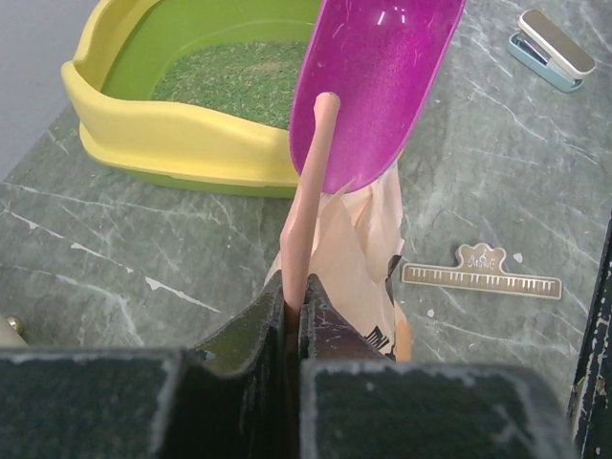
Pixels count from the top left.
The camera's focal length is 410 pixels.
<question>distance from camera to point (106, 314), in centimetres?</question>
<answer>45.3</answer>
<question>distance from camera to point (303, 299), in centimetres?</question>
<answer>11.6</answer>
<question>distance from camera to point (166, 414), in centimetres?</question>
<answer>3.3</answer>
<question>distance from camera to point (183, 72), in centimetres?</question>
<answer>56.5</answer>
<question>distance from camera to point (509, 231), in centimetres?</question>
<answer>42.3</answer>
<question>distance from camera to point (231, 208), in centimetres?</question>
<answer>48.7</answer>
